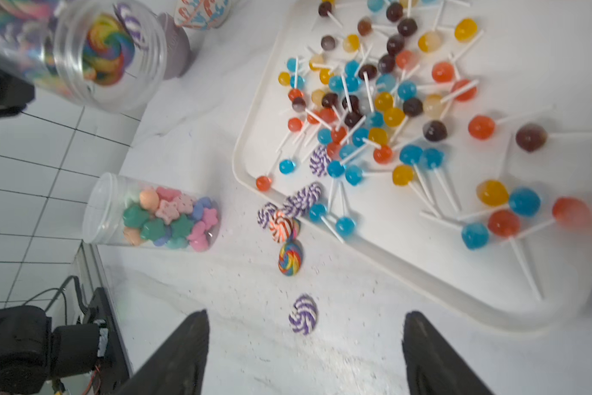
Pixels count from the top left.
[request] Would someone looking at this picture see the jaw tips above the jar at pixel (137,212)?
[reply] No.
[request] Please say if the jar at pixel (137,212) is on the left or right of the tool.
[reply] With respect to the fingers, the jar at pixel (137,212) is located on the left.
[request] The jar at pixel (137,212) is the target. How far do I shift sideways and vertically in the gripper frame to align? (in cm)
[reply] The alignment correction needed for the jar at pixel (137,212) in the tool frame is 16.7 centimetres to the left and 8.0 centimetres down.
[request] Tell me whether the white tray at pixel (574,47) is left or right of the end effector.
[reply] From the hand's current position, the white tray at pixel (574,47) is to the right.
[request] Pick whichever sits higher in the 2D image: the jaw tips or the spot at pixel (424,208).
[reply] In the 2D image, the spot at pixel (424,208) appears higher than the jaw tips.
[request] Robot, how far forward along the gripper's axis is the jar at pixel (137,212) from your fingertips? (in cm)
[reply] Measured along the approach axis, the fingertips are short of the jar at pixel (137,212) by 17.0 centimetres.
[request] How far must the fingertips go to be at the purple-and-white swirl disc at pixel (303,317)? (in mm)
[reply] The gap between the jaw tips and the purple-and-white swirl disc at pixel (303,317) is about 152 millimetres.
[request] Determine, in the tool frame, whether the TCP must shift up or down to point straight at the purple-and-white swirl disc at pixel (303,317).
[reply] In the tool frame, pointing straight at the purple-and-white swirl disc at pixel (303,317) requires the gripper to move down.
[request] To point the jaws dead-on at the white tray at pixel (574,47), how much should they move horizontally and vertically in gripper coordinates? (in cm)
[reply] The sideways and vertical offset from the gripper's axis to the white tray at pixel (574,47) is 15.4 centimetres to the right and 6.9 centimetres up.
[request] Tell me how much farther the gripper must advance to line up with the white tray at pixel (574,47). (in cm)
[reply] The remaining forward travel before the fingers are even with the white tray at pixel (574,47) is 11.3 centimetres.
